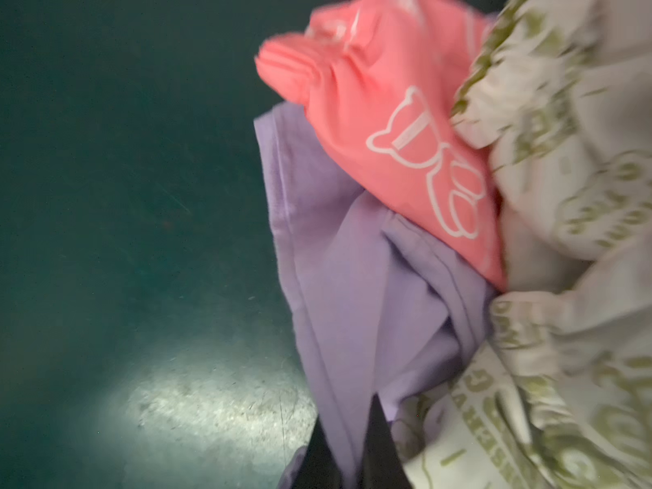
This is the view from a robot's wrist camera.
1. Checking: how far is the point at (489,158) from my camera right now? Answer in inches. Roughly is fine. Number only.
5
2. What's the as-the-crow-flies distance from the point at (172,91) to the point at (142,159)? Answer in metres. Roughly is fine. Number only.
0.04
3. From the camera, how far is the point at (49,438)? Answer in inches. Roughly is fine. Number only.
8
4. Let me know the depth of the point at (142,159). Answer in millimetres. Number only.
175
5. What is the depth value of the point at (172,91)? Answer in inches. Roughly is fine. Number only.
7
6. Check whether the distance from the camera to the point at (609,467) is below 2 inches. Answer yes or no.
No
